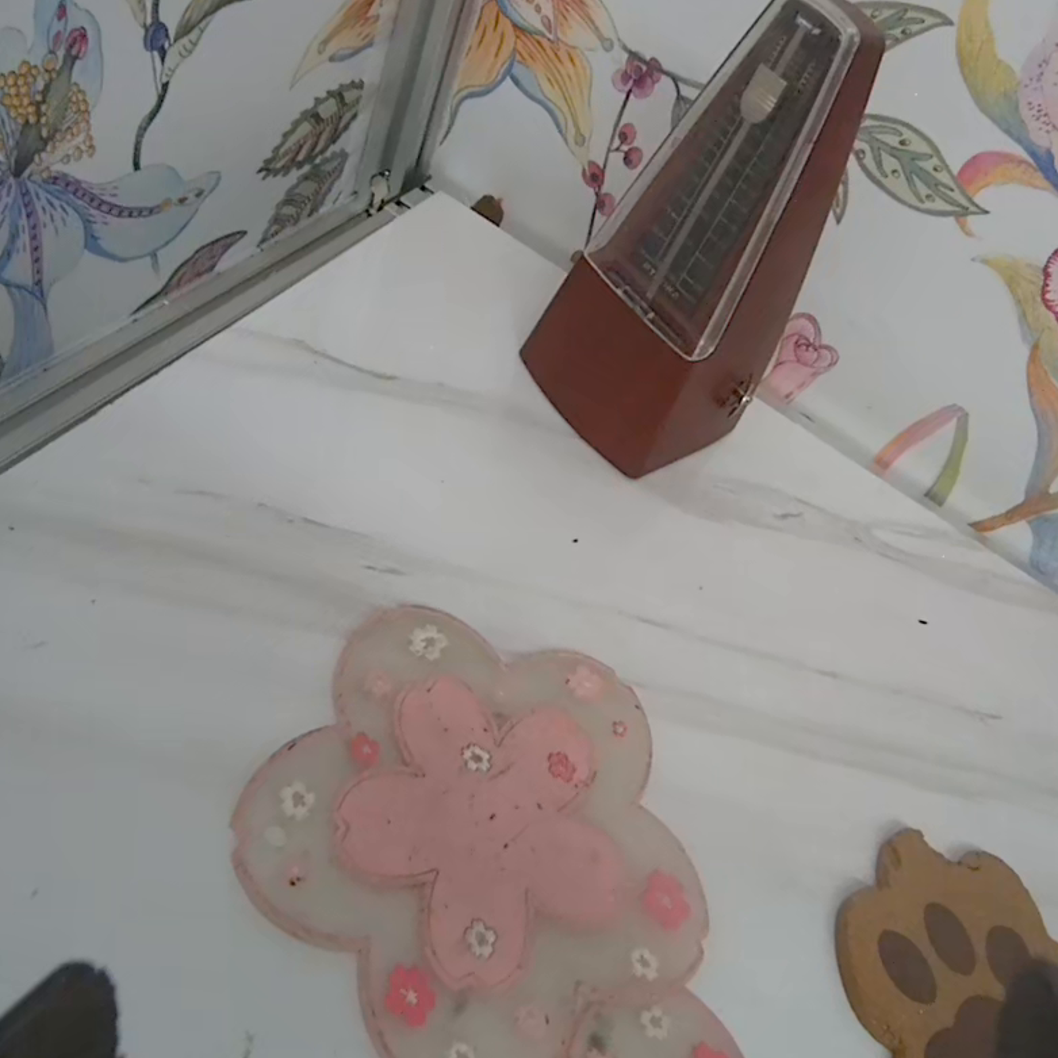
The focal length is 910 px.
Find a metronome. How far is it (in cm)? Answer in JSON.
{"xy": [666, 322], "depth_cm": 42.5}
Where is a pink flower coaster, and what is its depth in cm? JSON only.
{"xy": [449, 840], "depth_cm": 29.4}
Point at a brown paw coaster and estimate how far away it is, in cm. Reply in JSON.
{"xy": [936, 936], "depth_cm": 33.8}
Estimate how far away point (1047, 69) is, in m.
0.458
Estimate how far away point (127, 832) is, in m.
0.259
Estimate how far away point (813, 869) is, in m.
0.343
